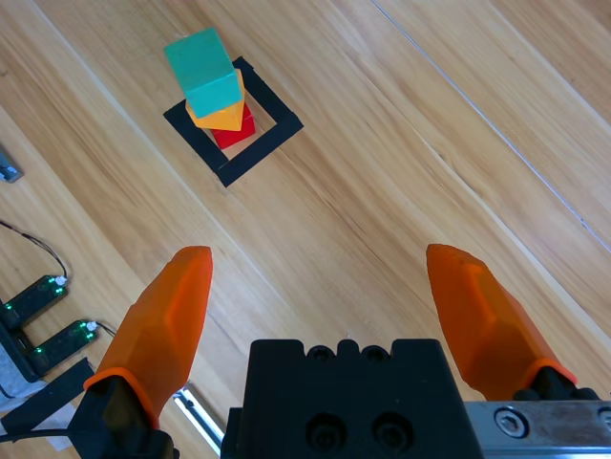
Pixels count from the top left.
Q: Could you estimate how far the tower @ (202, 73) is from the camera? Say it as you would aloud.
A: Twenty-six centimetres.
Q: Looking at this photo, what's the depth of point (460, 296)? Say it as you would aloud.
A: Twelve centimetres.
Q: checking depth order, point (47, 200) or point (193, 281) nearer the camera?
A: Point (193, 281).
Q: What's the camera's distance to point (223, 236)? Say it as you would aloud.
A: Thirty-seven centimetres.
Q: Please estimate how far point (47, 200) lies from the tower @ (202, 73). Say it as you would aloud.
A: Twenty-two centimetres.
